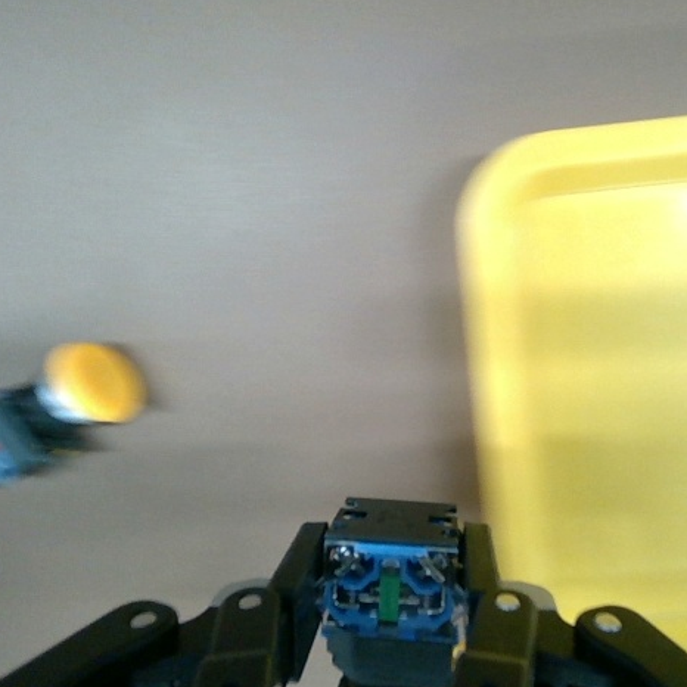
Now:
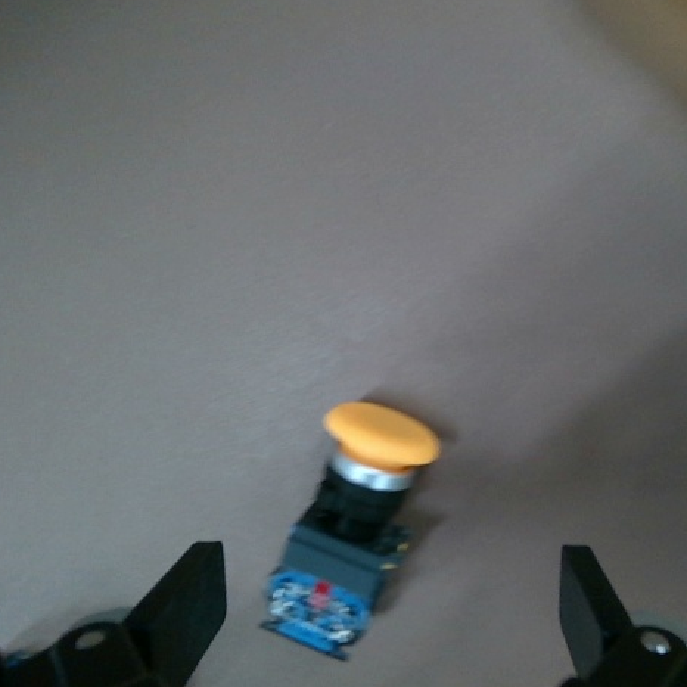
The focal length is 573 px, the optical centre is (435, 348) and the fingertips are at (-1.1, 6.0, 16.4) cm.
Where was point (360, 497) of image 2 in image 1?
[43, 413]
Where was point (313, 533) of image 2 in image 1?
[10, 410]
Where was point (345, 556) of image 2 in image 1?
[22, 436]
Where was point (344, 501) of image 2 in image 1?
[35, 407]
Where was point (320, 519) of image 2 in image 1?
[16, 406]
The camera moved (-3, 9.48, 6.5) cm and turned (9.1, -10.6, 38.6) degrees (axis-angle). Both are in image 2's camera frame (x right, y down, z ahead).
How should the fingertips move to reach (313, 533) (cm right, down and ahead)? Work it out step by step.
In image 1: (10, 410)
Lens distortion: small
With the camera's turn undone = (10, 410) rotated by (-9.1, 10.6, -38.6) degrees = (279, 700)
Parallax in y = 700 − 533 = 167 px
Pixels from centre = 700 − 348 = 352 px
Depth = (focal length × move down − pixels from centre × move ahead) / parallax = (573 × 9.48 − 352 × 6.5) / 167 = (5432.04 − 2288) / 167 = 3144.04 / 167 = 18.8 cm
Right of the camera = (x − centre x) × depth / focal length = (313 − 435) × 18.8 / 573 = -4.0 cm
Down from the camera = (y − centre y) × depth / focal length = (533 − 348) × 18.8 / 573 = 6.1 cm
From the fingertips = (right, down, depth) − fingertips = (-4.0, 6.1, 18.8) − (-1.1, 6.0, 16.4) = (-2.9, 0.1, 2.4) cm
Would the fingertips close on that exact spot? no
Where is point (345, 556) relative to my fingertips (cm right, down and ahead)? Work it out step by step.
In image 1: (22, 436)
Lens distortion: small
With the camera's turn undone = (22, 436) rotated by (-9.1, 10.6, -38.6) degrees = (302, 717)
Parallax in y = 717 − 556 = 161 px
Pixels from centre = 717 − 348 = 369 px
Depth = (focal length × move down − pixels from centre × move ahead) / parallax = (573 × 9.48 − 369 × 6.5) / 161 = (5432.04 − 2398.5) / 161 = 3033.54 / 161 = 18.8 cm
Right of the camera = (x − centre x) × depth / focal length = (345 − 435) × 18.8 / 573 = -3.0 cm
Down from the camera = (y − centre y) × depth / focal length = (556 − 348) × 18.8 / 573 = 6.8 cm
From the fingertips = (right, down, depth) − fingertips = (-3.0, 6.8, 18.8) − (-1.1, 6.0, 16.4) = (-1.9, 0.8, 2.4) cm
Would the fingertips close on that exact spot? no
